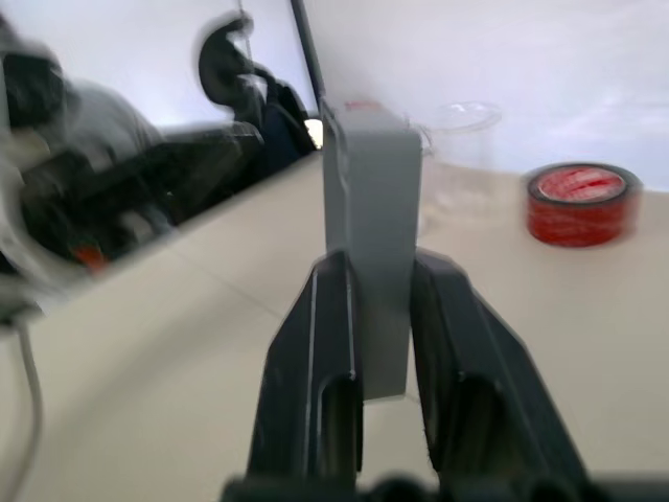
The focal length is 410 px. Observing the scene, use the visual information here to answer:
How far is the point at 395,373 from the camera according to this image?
94 millimetres

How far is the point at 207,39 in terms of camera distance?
865mm

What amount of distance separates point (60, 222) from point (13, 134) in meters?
0.05

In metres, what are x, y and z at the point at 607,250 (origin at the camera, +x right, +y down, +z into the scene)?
(0.284, 0.003, 0.419)

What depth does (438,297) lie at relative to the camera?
7.1 cm

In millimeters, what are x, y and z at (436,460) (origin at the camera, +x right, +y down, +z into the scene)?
(18, 37, 70)

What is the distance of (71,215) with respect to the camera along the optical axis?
6.86 inches

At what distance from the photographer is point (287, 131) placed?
2.886ft

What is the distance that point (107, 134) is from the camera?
198mm

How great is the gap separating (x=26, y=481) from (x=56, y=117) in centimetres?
30.2

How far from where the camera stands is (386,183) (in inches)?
3.08

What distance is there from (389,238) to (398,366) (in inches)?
1.23

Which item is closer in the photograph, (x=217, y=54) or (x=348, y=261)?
(x=348, y=261)

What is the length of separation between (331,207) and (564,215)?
39.5 centimetres

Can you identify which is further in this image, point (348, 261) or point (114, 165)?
point (114, 165)

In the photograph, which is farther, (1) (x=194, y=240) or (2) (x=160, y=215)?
(1) (x=194, y=240)

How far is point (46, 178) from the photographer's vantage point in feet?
0.57

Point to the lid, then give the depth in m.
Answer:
[369, 261], 0.083 m
